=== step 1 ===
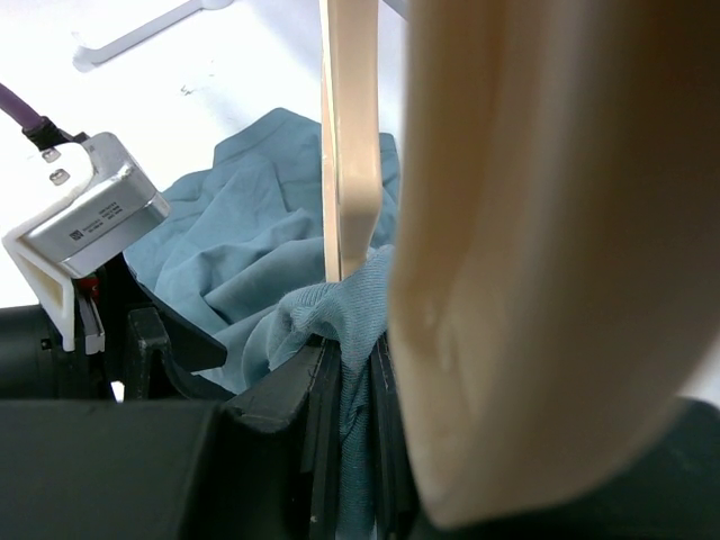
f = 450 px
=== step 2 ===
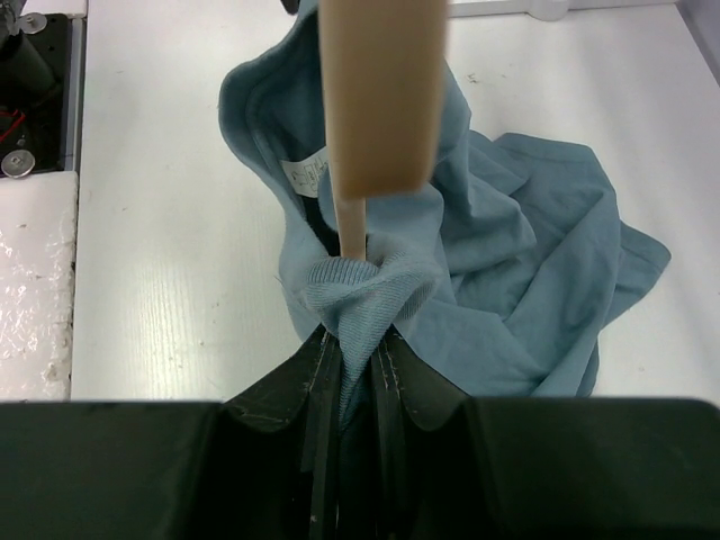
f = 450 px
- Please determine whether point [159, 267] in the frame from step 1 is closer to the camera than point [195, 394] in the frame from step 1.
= no
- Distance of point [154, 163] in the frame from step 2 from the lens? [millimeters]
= 432
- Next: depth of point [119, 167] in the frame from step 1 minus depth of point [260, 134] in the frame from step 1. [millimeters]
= -353
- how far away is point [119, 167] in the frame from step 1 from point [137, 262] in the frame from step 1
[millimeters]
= 300
